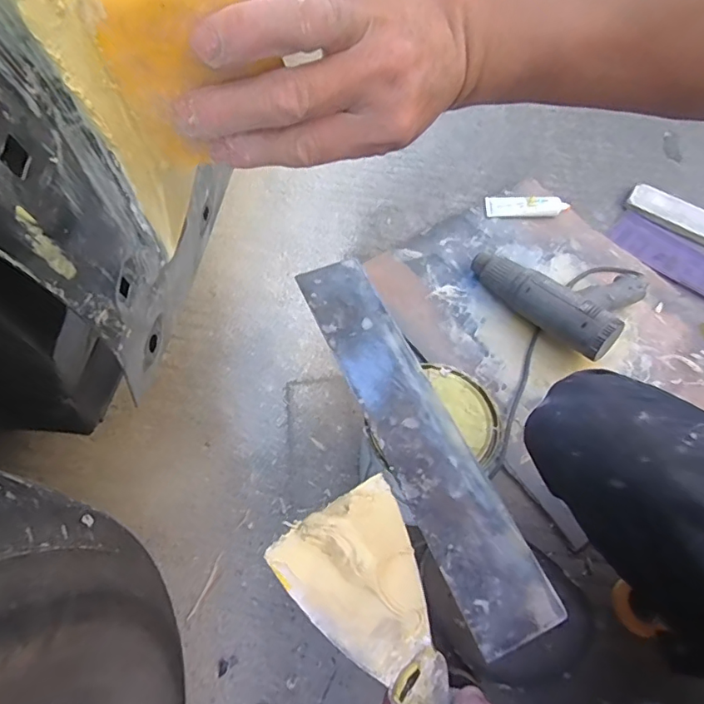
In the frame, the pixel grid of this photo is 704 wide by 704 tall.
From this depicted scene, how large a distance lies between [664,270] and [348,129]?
920mm

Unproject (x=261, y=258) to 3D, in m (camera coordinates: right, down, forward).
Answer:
(-0.155, -0.161, 0.869)

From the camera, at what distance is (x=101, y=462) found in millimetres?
673

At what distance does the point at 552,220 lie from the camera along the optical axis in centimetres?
92.7

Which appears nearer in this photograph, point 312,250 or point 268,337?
point 268,337

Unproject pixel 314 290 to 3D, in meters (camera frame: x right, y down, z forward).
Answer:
(-0.049, -0.080, 0.652)

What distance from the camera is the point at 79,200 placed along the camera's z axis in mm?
214

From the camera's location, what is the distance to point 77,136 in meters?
0.206

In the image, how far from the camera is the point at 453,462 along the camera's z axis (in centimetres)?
53.2

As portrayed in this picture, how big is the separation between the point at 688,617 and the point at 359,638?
1.065 feet

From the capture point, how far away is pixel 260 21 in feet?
0.605

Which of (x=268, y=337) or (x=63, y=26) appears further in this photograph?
(x=268, y=337)

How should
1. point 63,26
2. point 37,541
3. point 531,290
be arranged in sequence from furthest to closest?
point 531,290 → point 37,541 → point 63,26

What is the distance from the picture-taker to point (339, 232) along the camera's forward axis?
90.5cm

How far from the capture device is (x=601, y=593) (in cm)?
61.3

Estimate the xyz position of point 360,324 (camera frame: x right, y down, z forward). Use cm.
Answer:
(1.1, -3.3, 62.5)

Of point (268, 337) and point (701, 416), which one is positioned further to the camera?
point (268, 337)

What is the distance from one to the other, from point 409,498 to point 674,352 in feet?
1.784

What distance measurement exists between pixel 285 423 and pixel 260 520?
13.7 cm

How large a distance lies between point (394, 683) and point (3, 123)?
29.5 cm

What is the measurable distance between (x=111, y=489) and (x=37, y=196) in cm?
55.5

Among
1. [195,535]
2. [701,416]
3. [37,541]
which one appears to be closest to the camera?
[37,541]

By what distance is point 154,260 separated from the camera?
0.308 metres
